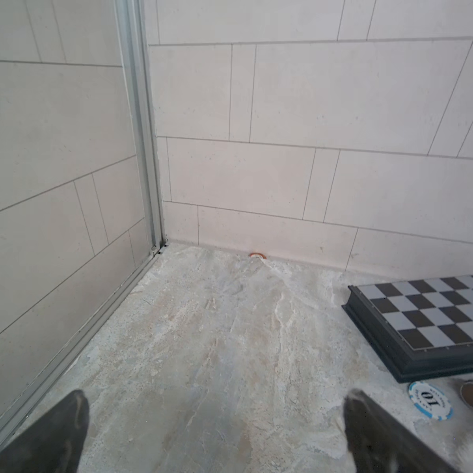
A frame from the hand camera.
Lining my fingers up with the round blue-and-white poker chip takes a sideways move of 0.24 m right.
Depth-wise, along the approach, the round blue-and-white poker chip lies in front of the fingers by 0.13 m.
